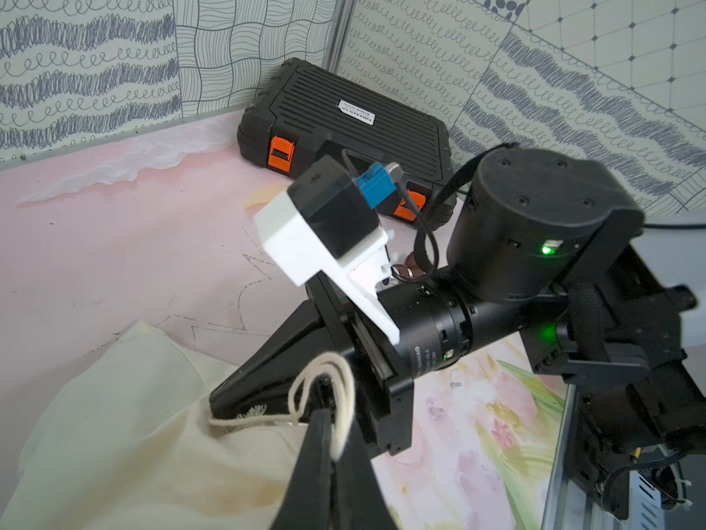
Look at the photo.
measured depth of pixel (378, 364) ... 154 mm
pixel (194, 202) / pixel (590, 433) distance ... 601 mm
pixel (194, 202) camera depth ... 408 mm
